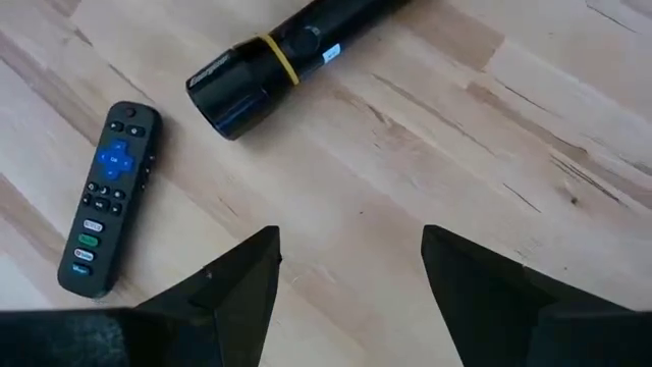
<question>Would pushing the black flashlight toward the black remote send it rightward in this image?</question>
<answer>no</answer>
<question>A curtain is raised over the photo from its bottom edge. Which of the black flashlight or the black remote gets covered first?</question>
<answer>the black remote</answer>
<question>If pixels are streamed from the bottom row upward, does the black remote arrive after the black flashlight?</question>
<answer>no</answer>
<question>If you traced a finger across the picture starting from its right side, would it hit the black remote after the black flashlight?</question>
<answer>yes</answer>
